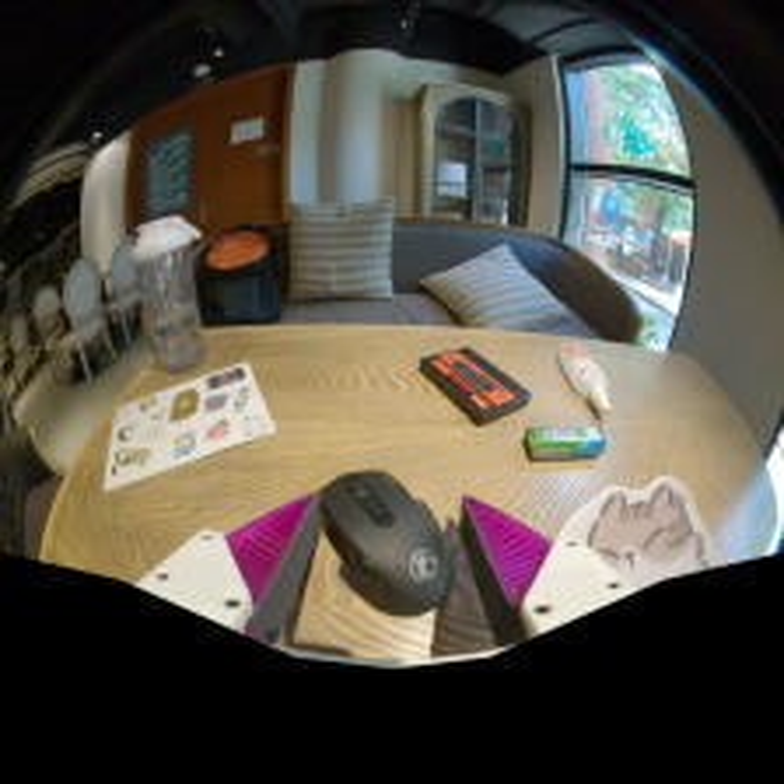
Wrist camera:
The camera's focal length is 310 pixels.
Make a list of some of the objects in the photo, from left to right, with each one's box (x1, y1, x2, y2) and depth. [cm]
- sticker sheet: [105, 364, 276, 490]; 30.8 cm
- clear plastic water bottle: [133, 217, 206, 374]; 26.5 cm
- cat-shaped coaster: [136, 494, 318, 644]; 7.7 cm
- black bag: [196, 224, 280, 326]; 91.4 cm
- gray sofa: [266, 217, 640, 343]; 116.9 cm
- striped pillow: [287, 200, 396, 301]; 110.0 cm
- striped pillow: [420, 245, 567, 332]; 104.5 cm
- black red cassette tape: [420, 346, 532, 424]; 32.5 cm
- cat-shaped coaster: [462, 497, 550, 644]; 9.8 cm
- green battery pack: [525, 427, 606, 462]; 25.7 cm
- white glue bottle: [556, 343, 612, 420]; 35.2 cm

